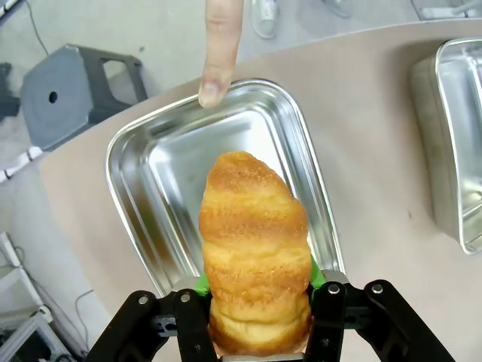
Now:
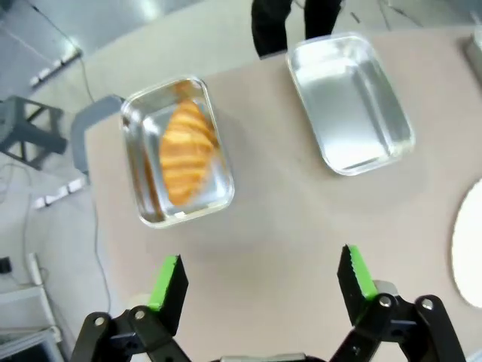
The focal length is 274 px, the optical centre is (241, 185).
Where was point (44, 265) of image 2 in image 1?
[18, 244]
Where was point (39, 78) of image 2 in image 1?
out of view
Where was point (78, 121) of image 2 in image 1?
[27, 85]
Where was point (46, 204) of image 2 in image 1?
[7, 176]
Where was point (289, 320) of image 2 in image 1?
out of view
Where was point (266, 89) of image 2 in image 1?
[373, 93]
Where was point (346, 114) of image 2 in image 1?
[465, 143]
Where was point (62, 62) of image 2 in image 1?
[5, 8]
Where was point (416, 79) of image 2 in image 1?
out of view
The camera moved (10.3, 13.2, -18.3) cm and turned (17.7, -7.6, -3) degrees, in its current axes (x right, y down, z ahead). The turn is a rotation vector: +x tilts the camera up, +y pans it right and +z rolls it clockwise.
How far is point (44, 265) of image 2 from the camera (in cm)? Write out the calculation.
Match in image 1: (18, 244)
Lens distortion: too large to triangulate
Depth ~ 136.4 cm
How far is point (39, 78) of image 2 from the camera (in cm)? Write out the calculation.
Match in image 1: out of view, so can't triangulate
Depth ~ 155.5 cm
